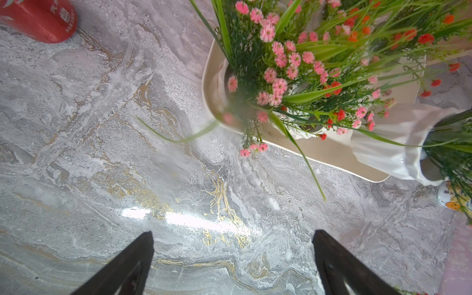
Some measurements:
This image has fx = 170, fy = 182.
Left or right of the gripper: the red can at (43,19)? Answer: Left.
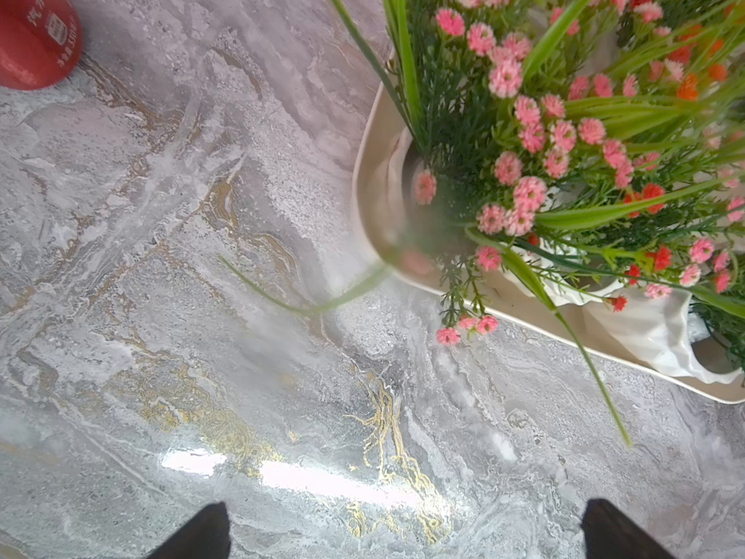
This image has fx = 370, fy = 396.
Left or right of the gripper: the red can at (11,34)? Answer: Left.
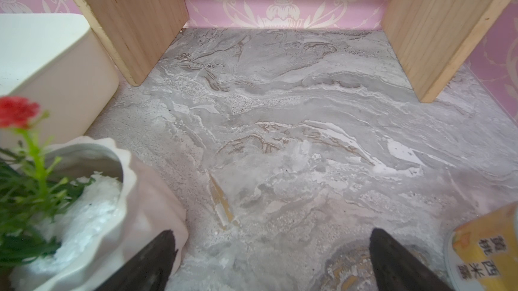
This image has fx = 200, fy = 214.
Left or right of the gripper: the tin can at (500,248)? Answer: Right.
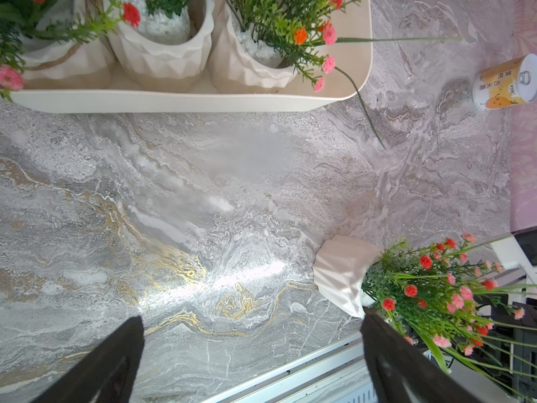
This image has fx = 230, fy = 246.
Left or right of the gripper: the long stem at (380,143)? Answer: Right.
